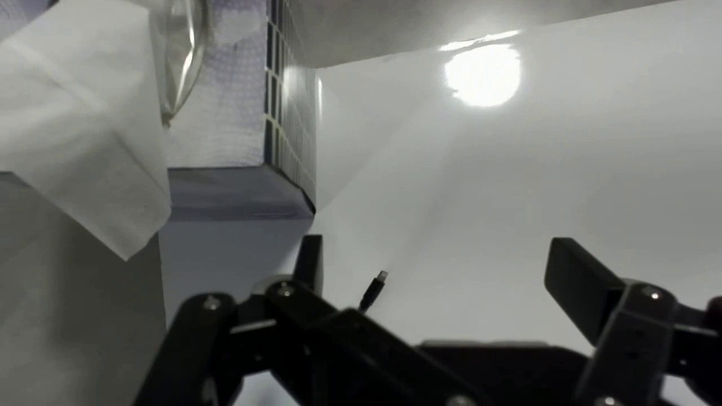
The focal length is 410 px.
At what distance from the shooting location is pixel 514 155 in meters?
0.287

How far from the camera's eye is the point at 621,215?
10.78 inches

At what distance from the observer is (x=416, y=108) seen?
0.298m

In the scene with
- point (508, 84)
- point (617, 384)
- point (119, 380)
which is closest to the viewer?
point (617, 384)

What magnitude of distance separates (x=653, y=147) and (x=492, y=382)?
27.5cm

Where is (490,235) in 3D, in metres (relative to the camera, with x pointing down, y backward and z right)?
(0.020, -0.274, 0.084)

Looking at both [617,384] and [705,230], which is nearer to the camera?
[617,384]

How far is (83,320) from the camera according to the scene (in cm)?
27.4

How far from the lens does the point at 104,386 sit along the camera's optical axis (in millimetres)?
265

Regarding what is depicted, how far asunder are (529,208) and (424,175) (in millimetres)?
73

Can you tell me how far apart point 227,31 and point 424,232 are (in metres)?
0.168

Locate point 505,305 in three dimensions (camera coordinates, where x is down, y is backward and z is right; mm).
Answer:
(64, -264, 91)

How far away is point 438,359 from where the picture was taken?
83 mm

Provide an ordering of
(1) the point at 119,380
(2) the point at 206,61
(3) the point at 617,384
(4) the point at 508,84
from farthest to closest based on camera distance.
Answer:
(4) the point at 508,84, (1) the point at 119,380, (2) the point at 206,61, (3) the point at 617,384

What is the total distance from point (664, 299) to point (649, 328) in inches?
1.05

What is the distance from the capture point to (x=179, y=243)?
0.282 metres

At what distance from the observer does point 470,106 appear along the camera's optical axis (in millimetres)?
296

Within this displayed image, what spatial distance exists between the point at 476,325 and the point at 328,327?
0.636 ft

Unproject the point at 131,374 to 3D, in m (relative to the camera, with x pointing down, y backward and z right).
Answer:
(0.109, -0.266, -0.149)

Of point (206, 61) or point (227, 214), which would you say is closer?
point (206, 61)

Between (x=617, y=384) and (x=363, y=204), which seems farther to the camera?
(x=363, y=204)

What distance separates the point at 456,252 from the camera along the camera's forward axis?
0.273m

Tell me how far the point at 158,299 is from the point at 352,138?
6.69 inches
